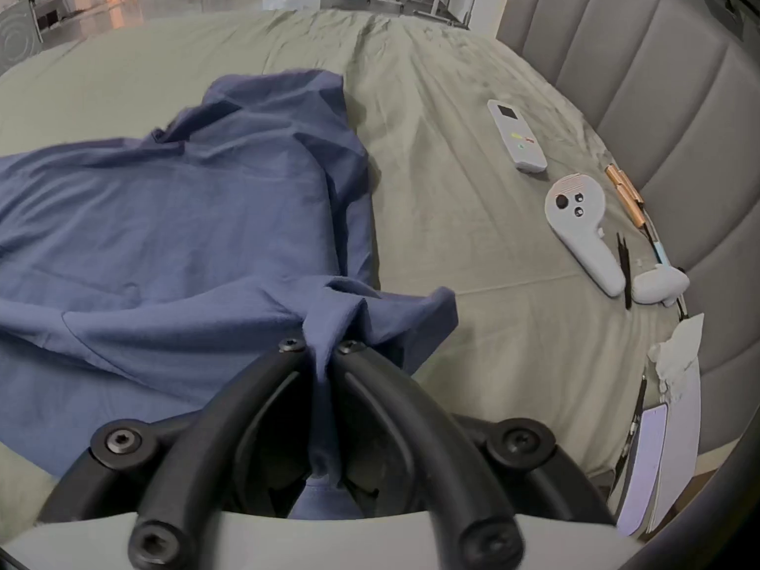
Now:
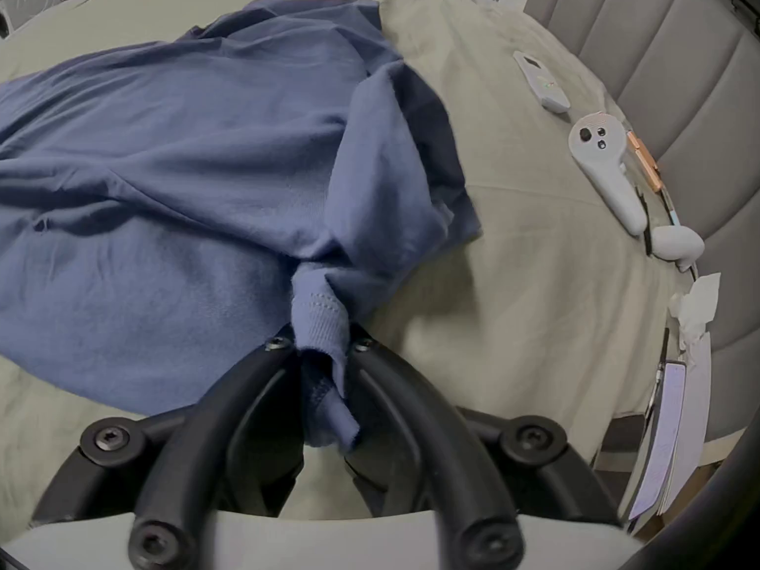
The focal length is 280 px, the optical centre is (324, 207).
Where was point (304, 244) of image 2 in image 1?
hidden
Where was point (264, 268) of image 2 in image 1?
hidden
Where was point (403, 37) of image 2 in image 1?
[371, 109]
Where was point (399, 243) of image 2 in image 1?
hidden
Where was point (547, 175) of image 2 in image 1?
[520, 259]
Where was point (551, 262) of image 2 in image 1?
[516, 359]
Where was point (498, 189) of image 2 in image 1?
[464, 295]
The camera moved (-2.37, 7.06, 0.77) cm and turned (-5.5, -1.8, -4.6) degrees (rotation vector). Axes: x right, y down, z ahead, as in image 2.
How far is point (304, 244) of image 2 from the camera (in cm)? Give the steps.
Same point in image 1: hidden, so can't triangulate
Depth ≈ 12.1 cm
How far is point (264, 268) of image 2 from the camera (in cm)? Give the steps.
Same point in image 1: hidden, so can't triangulate
Depth ≈ 12.6 cm
